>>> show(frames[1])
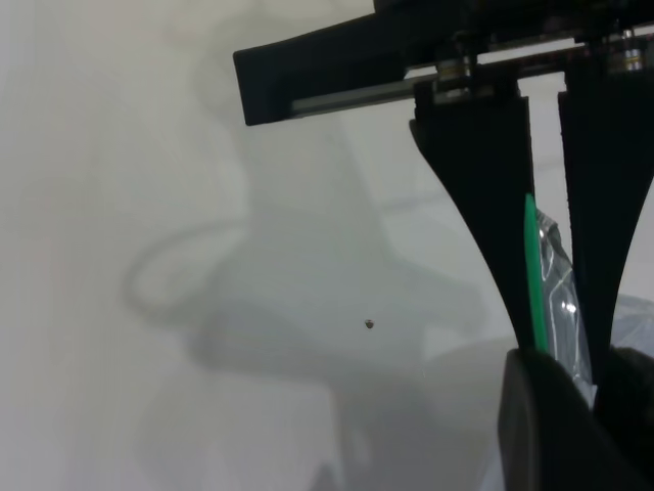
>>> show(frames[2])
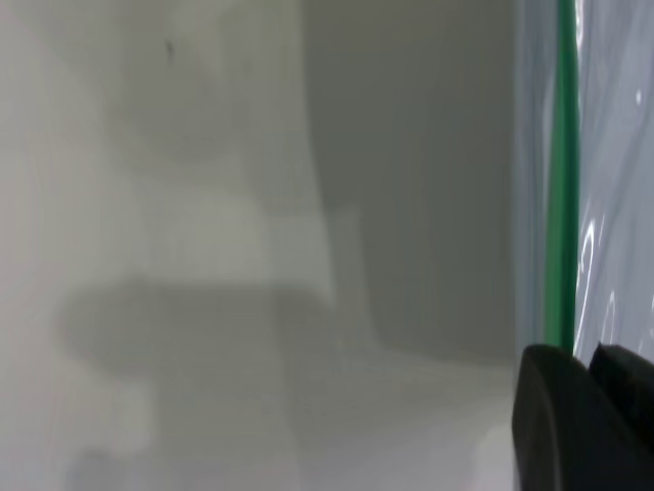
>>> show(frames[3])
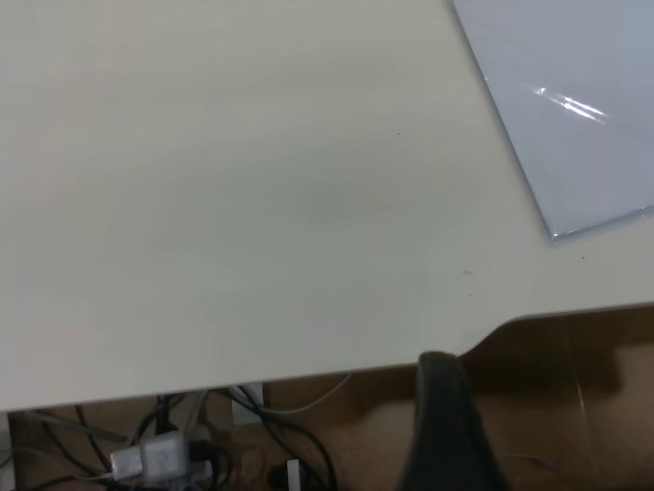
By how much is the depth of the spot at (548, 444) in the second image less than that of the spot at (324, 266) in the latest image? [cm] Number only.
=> 38.1
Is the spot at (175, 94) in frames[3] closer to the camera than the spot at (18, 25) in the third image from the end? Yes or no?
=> no
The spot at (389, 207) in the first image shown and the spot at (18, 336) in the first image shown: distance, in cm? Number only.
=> 19.5
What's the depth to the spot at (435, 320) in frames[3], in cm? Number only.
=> 46.1
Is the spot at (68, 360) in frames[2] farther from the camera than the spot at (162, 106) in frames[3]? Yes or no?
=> no
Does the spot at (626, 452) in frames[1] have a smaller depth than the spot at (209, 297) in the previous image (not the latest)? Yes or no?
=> yes
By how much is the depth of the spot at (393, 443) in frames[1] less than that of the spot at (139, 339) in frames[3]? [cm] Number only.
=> 17.0
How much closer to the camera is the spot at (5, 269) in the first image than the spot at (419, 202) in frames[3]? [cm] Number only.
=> 18.3
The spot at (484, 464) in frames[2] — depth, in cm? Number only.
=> 27.1
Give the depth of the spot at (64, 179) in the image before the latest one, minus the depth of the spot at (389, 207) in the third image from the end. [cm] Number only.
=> -11.5
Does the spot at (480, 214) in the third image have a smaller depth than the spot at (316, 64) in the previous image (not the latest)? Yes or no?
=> no
